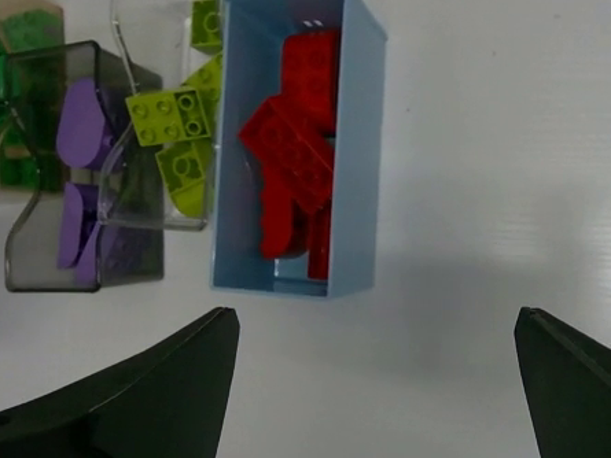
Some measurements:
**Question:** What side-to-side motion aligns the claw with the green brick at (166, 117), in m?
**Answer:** left by 0.135

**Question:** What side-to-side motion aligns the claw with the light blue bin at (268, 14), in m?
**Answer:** left by 0.064

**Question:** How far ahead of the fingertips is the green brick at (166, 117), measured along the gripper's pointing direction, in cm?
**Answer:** 20.3

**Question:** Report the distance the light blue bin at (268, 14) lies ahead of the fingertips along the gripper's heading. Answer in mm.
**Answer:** 225

